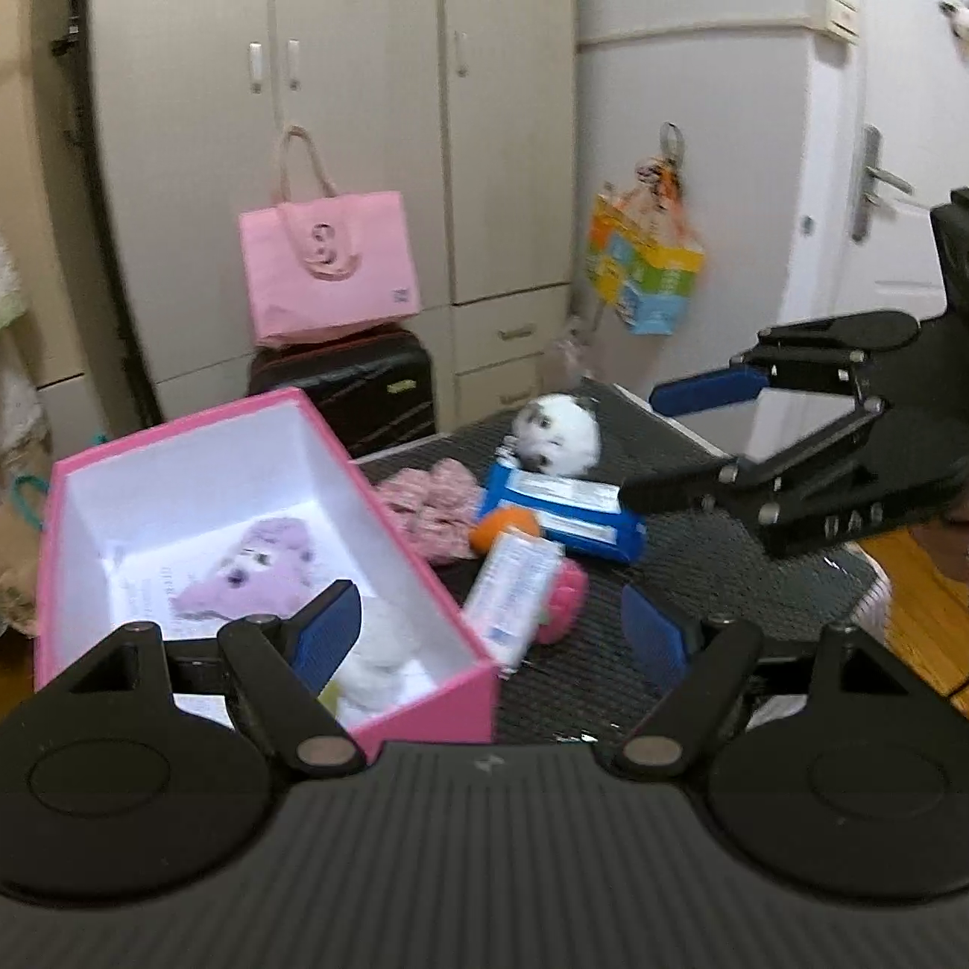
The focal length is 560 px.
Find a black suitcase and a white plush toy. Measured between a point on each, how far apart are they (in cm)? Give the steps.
Black suitcase: pixel (368, 382), depth ≈ 100.2 cm
White plush toy: pixel (554, 432), depth ≈ 44.7 cm
Offset across the image ≈ 29.7 cm
Depth offset = 100.2 − 44.7 = 55.5 cm
Straight-line distance = √(offset across the image² + depth offset²) = √(29.7² + 55.5²) = 62.9 cm
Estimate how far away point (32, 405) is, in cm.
91.9
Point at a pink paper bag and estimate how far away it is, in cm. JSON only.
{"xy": [331, 270], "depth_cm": 96.0}
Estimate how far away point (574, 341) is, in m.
1.400
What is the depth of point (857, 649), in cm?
7.8
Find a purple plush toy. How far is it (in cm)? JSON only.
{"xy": [264, 573], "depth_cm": 33.8}
